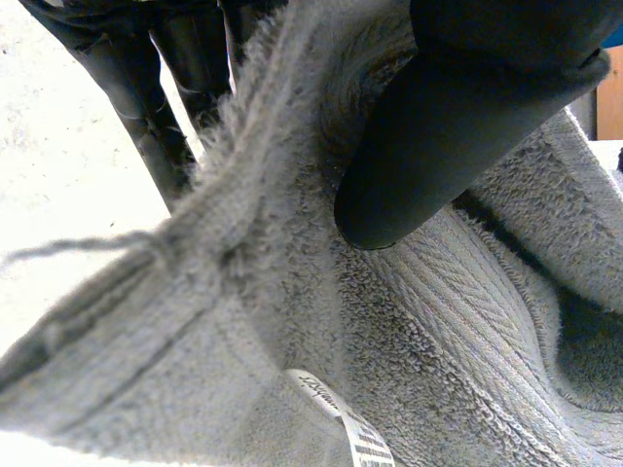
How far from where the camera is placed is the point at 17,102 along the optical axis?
21.40 inches

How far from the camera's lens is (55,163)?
0.578m

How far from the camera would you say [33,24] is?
53.7cm

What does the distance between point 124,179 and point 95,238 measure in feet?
0.353

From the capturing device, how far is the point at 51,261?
59.7cm

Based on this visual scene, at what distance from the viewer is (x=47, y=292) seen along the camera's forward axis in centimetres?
60.1

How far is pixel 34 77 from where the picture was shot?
54.8cm

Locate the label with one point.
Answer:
(355, 439)

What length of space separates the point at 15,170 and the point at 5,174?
0.013 metres

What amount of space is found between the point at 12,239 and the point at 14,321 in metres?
0.129

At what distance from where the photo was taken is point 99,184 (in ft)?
2.005

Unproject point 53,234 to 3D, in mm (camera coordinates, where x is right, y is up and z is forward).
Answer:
(-406, 3, 592)

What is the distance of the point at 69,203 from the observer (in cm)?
59.6

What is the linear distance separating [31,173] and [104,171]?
9.7 cm

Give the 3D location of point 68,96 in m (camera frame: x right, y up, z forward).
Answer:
(-0.368, 0.212, 0.571)
